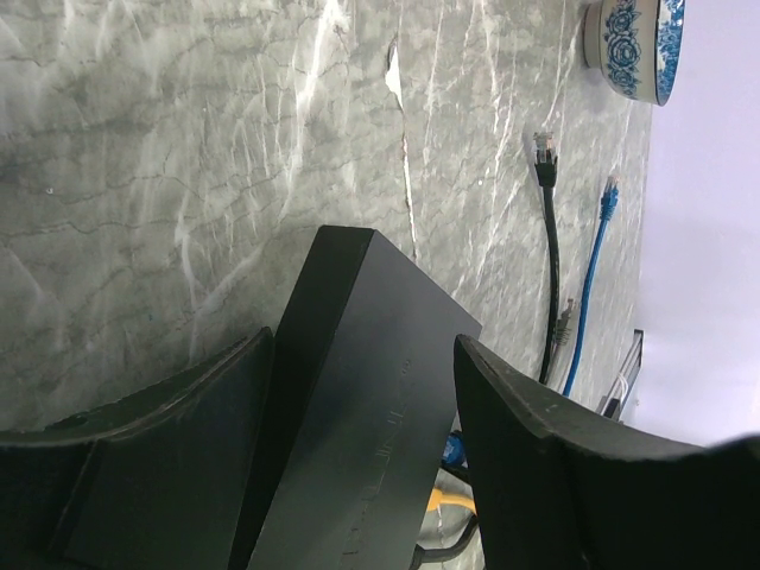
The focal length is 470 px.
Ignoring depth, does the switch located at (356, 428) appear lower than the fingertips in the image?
yes
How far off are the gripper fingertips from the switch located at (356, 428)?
3.1 centimetres
